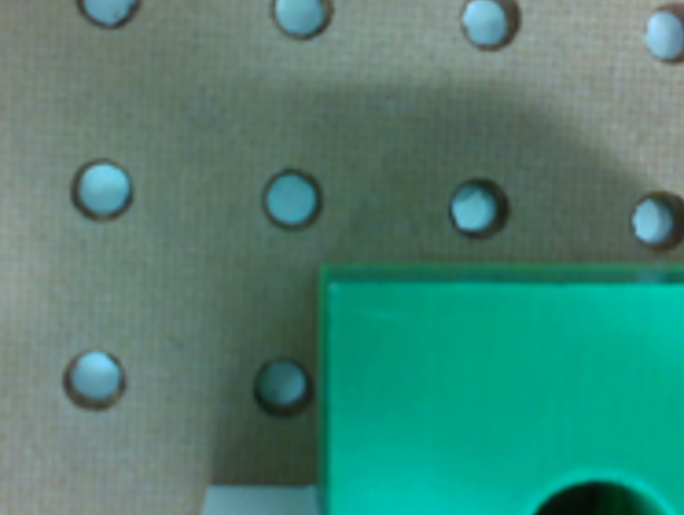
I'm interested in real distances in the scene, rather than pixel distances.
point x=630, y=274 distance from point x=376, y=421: 1.5 inches
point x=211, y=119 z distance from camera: 5.8 inches
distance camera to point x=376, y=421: 4.8 inches
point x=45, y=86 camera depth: 5.8 inches
